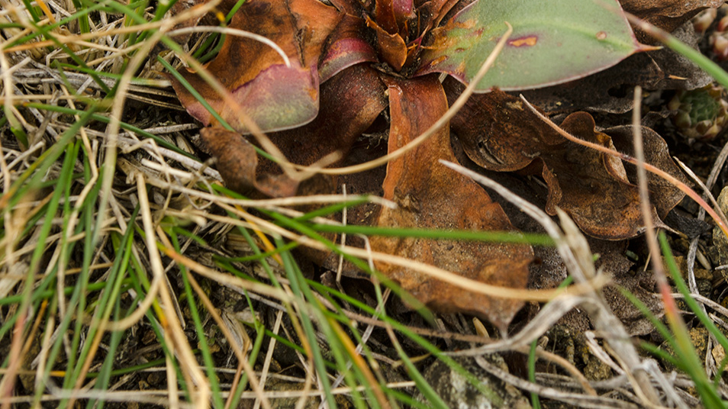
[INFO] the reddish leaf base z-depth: 227 mm
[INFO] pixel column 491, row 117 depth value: 226 mm
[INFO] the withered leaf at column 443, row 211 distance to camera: 218 mm
